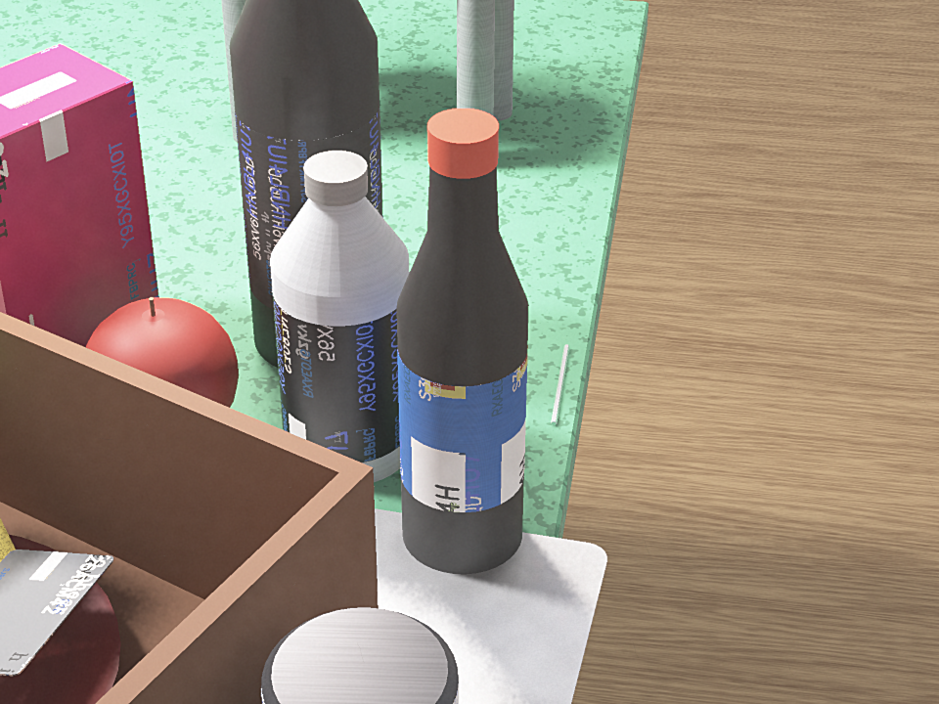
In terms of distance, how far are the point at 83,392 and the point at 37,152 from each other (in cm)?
15.5

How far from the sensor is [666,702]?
77.32 inches

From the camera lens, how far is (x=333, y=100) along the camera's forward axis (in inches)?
35.61

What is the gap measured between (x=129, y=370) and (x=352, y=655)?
7.78 inches

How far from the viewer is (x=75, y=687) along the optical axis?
0.791 metres

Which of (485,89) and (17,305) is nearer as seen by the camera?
(17,305)

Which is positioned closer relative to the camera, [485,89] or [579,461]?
[485,89]

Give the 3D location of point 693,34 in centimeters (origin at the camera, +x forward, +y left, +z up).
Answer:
(326.0, -40.5, 57.5)

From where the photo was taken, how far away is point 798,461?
229.5 centimetres

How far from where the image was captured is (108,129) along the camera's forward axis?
0.938m

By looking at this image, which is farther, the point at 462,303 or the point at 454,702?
the point at 462,303

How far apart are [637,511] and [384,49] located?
102.3 centimetres

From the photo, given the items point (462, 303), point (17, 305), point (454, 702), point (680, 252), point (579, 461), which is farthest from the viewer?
point (680, 252)

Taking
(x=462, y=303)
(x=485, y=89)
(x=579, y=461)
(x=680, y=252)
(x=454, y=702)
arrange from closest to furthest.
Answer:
1. (x=454, y=702)
2. (x=462, y=303)
3. (x=485, y=89)
4. (x=579, y=461)
5. (x=680, y=252)

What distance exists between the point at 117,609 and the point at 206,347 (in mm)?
145

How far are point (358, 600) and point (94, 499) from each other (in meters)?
0.159

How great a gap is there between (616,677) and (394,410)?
114.8cm

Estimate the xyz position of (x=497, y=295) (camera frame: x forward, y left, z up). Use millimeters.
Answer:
(790, -12, 25)

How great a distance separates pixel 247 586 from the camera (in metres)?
0.695

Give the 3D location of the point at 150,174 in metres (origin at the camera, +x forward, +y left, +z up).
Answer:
(1.178, 0.209, 0.116)

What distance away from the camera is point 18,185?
909mm

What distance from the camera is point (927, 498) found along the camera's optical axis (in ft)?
7.341

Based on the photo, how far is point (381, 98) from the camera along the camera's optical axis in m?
1.262
